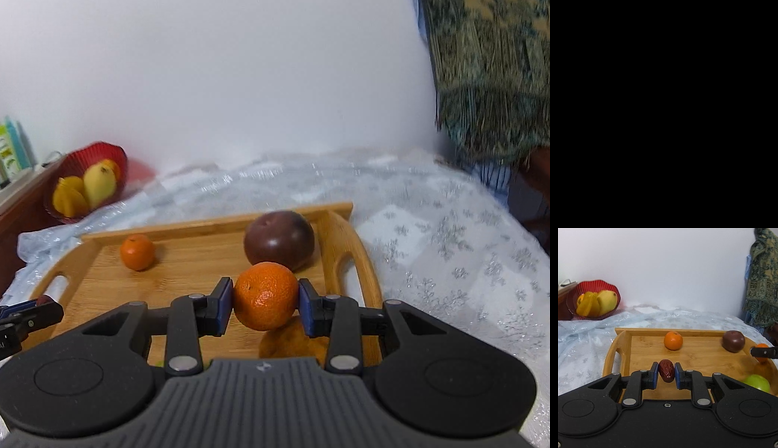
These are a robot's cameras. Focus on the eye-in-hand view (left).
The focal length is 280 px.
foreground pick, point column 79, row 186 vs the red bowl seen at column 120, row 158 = point column 79, row 186
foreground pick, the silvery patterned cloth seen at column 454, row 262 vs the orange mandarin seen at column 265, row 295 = the orange mandarin
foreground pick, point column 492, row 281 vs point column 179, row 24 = point column 492, row 281
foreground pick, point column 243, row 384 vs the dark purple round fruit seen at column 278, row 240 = point column 243, row 384
